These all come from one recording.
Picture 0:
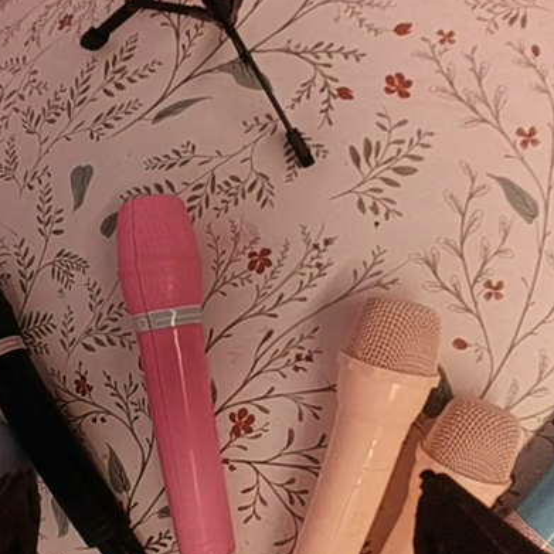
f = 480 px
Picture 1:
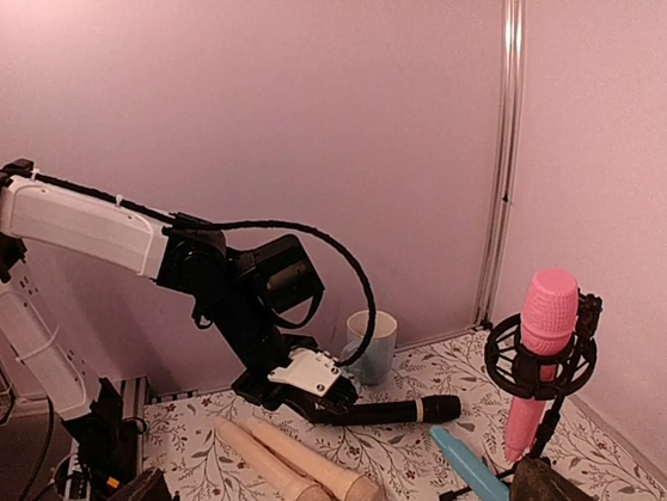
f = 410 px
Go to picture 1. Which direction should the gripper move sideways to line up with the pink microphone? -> right
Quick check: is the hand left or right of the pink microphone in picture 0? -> right
